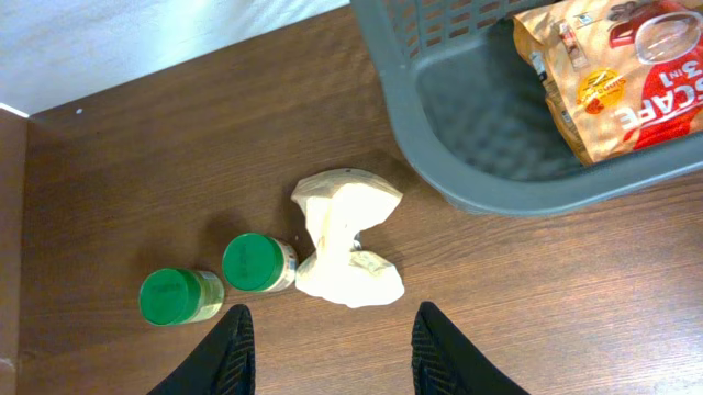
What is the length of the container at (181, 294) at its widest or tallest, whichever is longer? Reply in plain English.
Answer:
Around 0.097 meters long.
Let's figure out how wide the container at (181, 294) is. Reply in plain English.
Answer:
I'd estimate 0.061 meters.
